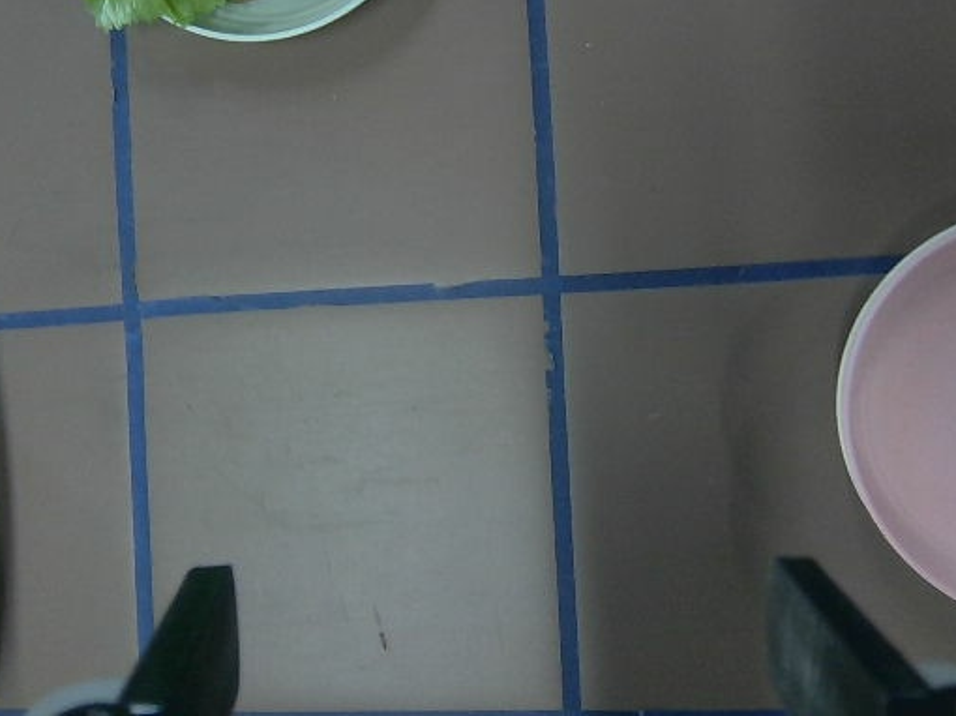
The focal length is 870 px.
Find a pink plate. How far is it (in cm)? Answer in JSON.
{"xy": [930, 392], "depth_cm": 44.9}
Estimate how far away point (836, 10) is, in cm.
46.1
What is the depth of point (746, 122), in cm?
46.7
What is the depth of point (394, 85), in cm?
49.0
